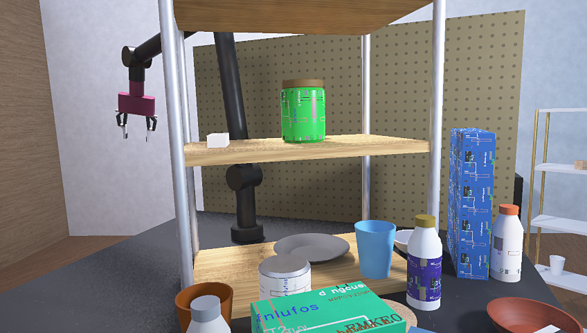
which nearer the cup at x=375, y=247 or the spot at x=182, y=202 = the spot at x=182, y=202
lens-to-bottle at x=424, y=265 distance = 21 inches
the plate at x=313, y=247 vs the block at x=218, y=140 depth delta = 7 inches
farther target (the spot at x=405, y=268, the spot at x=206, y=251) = the spot at x=206, y=251
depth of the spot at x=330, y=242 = 30 inches
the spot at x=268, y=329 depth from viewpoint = 9 inches
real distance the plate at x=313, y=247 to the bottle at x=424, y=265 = 11 inches
